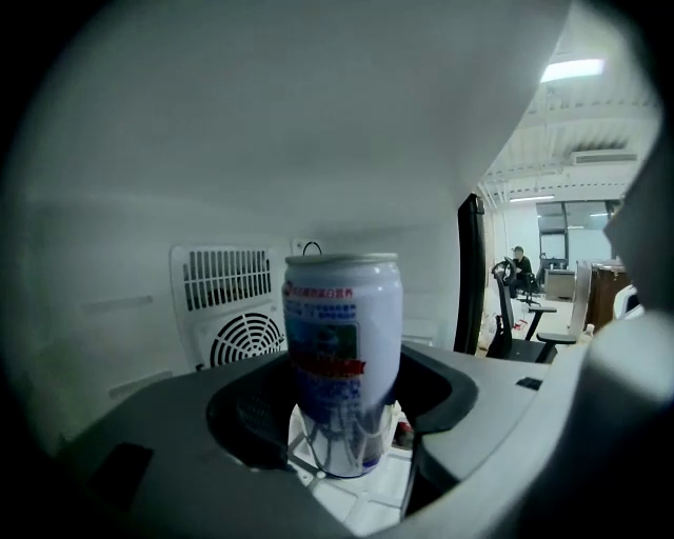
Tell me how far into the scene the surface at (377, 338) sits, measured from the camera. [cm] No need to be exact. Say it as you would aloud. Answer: Six centimetres
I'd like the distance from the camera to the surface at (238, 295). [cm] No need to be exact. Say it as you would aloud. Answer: Thirteen centimetres
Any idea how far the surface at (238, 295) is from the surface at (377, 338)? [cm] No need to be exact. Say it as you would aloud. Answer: Thirteen centimetres
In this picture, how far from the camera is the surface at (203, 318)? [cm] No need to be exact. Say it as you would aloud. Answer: Ten centimetres
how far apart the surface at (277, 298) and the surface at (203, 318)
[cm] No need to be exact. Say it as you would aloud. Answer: Eight centimetres
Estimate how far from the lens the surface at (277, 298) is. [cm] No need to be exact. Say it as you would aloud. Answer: Seventeen centimetres
